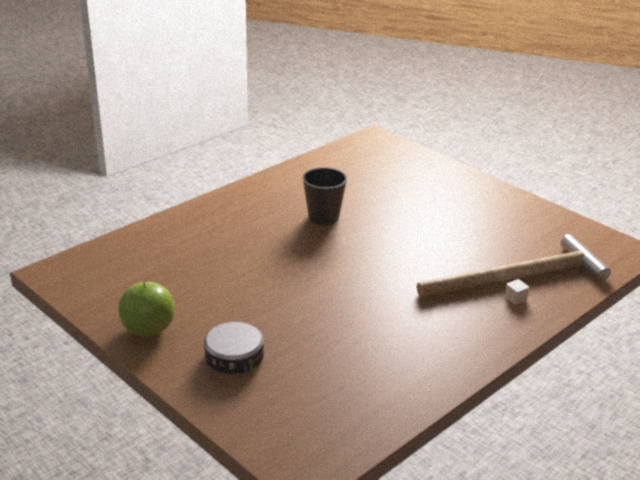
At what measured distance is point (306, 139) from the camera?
3495mm

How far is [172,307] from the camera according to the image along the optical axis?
1368mm

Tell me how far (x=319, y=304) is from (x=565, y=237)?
0.458 metres

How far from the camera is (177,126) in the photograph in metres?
3.340

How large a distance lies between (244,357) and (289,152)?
7.078 ft

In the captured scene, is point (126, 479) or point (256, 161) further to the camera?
point (256, 161)

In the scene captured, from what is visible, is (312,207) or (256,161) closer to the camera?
(312,207)

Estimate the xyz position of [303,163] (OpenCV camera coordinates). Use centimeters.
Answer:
(-3.3, -15.4, 187.2)

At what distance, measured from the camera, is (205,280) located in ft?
4.958

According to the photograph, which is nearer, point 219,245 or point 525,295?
point 525,295

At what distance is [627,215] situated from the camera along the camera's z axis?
305.5 centimetres

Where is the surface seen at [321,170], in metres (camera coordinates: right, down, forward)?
(0.003, -0.125, 1.680)

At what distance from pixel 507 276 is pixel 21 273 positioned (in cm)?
79.1

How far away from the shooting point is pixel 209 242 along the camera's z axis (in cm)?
161.0

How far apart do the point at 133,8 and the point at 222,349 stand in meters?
1.988

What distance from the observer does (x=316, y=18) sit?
4.545 m

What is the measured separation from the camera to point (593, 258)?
1.542 m
